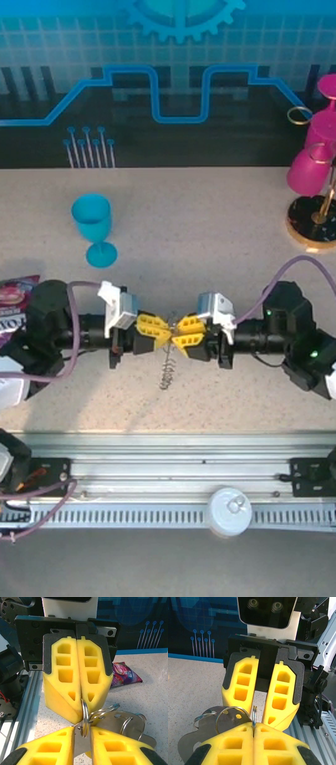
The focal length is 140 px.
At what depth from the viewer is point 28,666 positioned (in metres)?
0.152

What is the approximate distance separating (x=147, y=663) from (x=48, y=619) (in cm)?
58.7

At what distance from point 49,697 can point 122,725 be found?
0.209ft

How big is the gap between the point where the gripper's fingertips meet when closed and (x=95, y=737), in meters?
0.022

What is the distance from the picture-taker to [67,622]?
0.119 meters

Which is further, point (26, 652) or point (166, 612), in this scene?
point (166, 612)

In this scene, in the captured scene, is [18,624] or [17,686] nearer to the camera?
[18,624]

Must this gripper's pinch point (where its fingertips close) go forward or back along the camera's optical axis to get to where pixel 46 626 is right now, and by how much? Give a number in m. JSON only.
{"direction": "forward", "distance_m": 0.026}

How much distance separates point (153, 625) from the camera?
689 mm

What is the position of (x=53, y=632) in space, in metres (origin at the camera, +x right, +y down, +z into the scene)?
(-0.026, -0.042, 0.118)

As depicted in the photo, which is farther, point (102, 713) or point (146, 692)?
point (146, 692)

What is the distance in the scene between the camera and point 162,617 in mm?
673

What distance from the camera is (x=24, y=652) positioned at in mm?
134

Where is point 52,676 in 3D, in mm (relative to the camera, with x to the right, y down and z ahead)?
(-21, -3, 91)

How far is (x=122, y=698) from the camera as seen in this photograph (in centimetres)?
43.2

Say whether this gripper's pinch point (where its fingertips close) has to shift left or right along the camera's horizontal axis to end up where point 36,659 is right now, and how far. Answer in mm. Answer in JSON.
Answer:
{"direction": "left", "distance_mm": 49}

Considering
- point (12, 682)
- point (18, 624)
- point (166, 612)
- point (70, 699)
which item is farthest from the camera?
point (166, 612)

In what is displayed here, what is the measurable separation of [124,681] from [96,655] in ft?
1.274

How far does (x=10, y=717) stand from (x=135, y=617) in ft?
2.161

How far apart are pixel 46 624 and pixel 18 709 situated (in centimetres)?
32.9

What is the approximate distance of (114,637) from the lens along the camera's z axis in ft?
0.490

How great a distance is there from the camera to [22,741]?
31.4cm

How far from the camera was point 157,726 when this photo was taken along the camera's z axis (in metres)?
0.353

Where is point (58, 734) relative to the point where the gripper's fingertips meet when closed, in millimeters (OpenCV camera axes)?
(-13, -5, -15)

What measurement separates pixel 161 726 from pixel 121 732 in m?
0.299

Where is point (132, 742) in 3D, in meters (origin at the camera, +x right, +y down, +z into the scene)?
(0.024, 0.030, 0.067)

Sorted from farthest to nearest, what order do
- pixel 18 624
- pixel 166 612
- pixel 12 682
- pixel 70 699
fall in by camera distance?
pixel 166 612 > pixel 12 682 > pixel 18 624 > pixel 70 699
